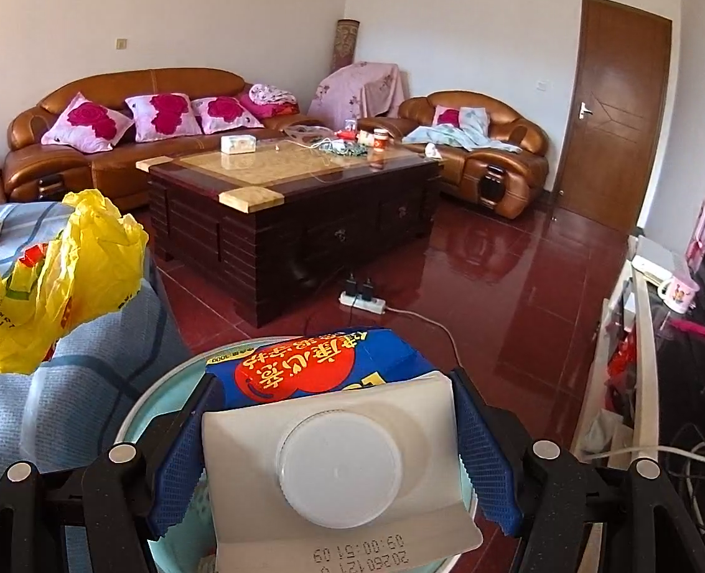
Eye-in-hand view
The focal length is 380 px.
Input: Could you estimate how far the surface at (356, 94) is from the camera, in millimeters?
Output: It's roughly 3259 millimeters from the lens.
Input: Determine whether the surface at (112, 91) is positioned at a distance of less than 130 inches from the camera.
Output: Yes.
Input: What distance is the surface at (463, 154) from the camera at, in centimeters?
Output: That's 251.6 centimeters.
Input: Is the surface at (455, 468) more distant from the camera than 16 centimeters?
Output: No.
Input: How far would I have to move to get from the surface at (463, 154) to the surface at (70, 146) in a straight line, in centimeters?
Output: 255.0 centimeters
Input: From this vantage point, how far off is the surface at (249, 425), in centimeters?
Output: 9.4 centimeters or so.
